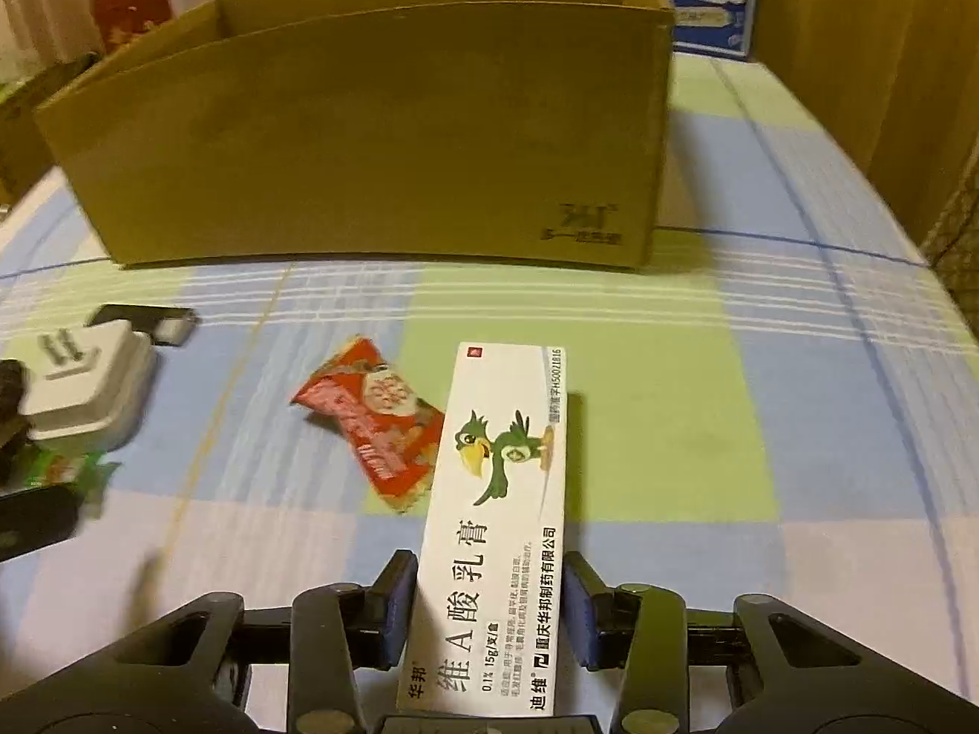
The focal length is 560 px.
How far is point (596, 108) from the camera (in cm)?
18.6
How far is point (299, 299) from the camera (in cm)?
25.8
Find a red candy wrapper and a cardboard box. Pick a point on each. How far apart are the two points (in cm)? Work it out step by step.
Red candy wrapper: pixel (391, 428), depth ≈ 19.5 cm
Cardboard box: pixel (453, 103), depth ≈ 19.3 cm
Offset in the image plane ≈ 13.1 cm
Depth offset = 19.5 − 19.3 = 0.2 cm
Distance = √(offset in the image plane² + depth offset²) = √(13.1² + 0.2²) = 13.1 cm
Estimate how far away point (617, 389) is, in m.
0.213
